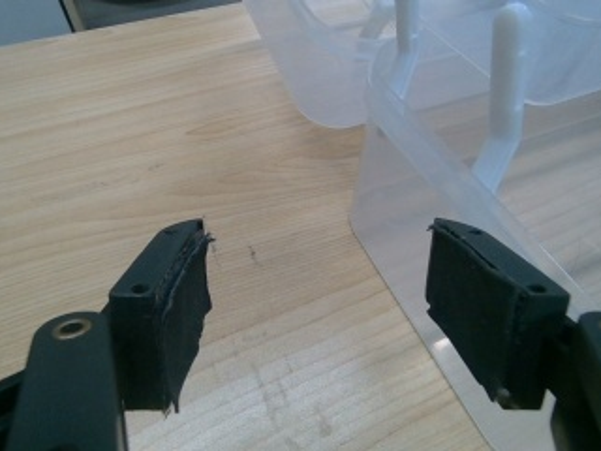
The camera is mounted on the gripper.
How far away does point column 237, row 203 sit from the point where this was shot? Measure in inches. No need to be exact. Just the number.
10

Okay, point column 449, row 74 versus point column 239, row 34: which one's closer to the camera?
point column 449, row 74

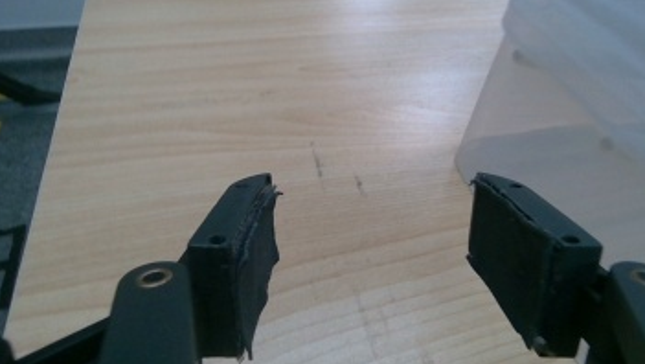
How far away does point column 57, row 6 sit from the point where this was shot? Measure in inches. No need to be exact. Just the number.
47

Okay, point column 572, row 195 versus point column 414, row 170: which one's closer to the camera?
point column 572, row 195

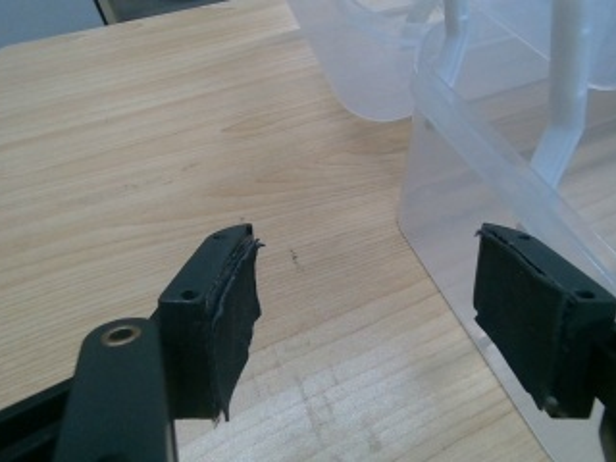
How far away does point column 324, row 249 sit from the point where this was shot? Measure in inches. No need to be exact. Just the number.
9

Okay, point column 141, row 137 versus point column 513, row 407: which one's closer to the camera?
point column 513, row 407

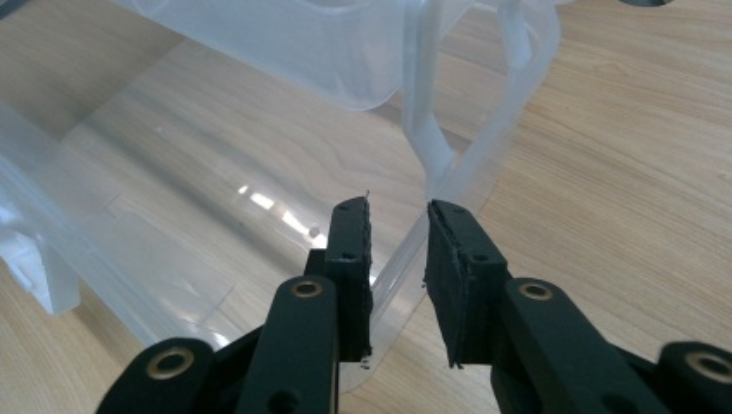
How far away does point column 259, row 163 sit from the point where this was shot? Measure in inches. No need to be exact. Just the number.
10

